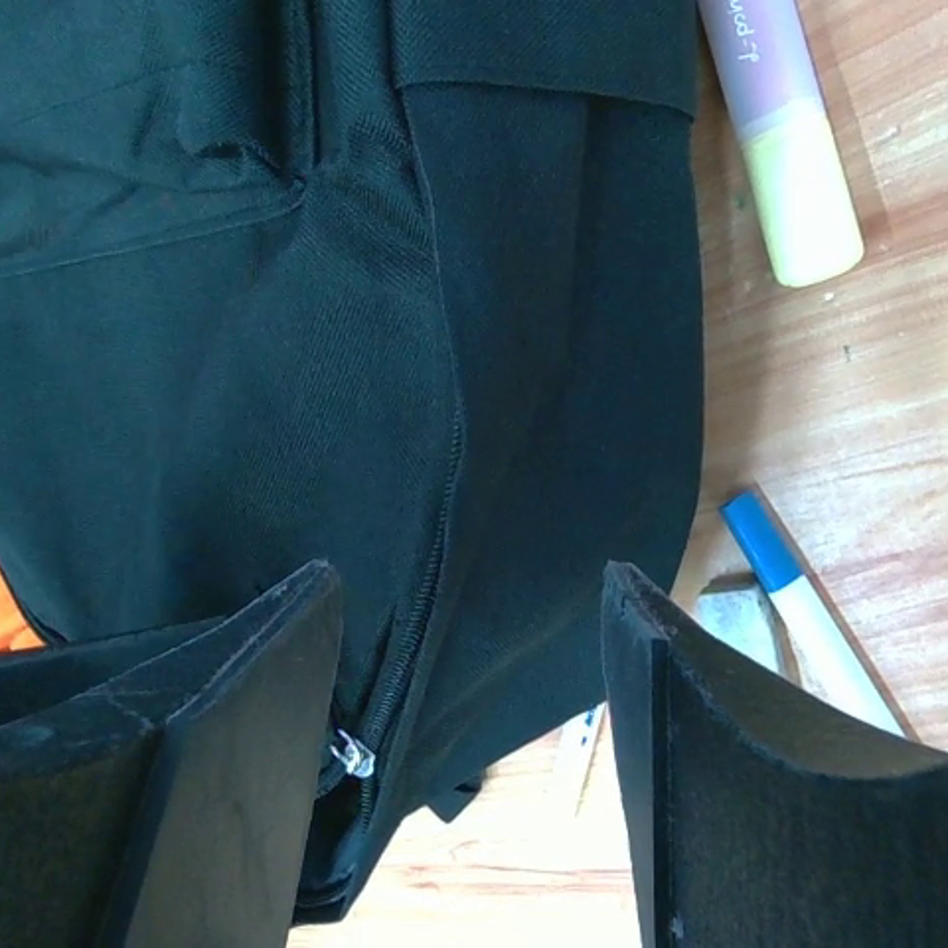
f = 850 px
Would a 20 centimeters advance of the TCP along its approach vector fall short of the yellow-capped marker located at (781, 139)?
nope
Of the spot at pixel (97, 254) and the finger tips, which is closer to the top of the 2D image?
the spot at pixel (97, 254)
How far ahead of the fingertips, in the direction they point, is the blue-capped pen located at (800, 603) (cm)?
5.4 centimeters
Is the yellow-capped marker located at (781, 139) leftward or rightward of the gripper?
right
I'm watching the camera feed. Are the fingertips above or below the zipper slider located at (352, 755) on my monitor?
above
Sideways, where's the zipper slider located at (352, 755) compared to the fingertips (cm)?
left 3.3 centimeters
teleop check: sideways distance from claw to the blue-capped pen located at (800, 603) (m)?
right 0.096 meters
